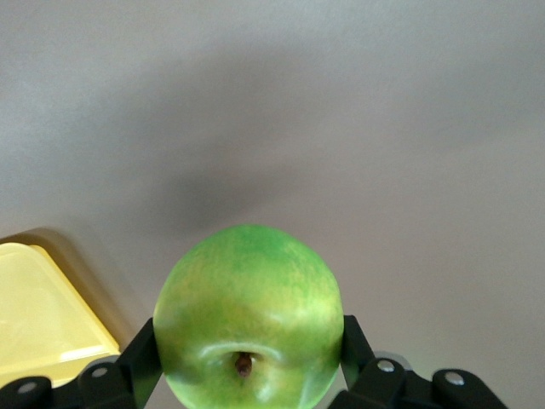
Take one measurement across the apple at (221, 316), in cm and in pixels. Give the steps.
True size: about 7.5 cm
Edges: (153, 316), (342, 316)
Size in the image = 342 - 153 = 189 px
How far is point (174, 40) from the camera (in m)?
0.32
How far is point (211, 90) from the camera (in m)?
0.34
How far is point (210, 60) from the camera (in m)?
0.33
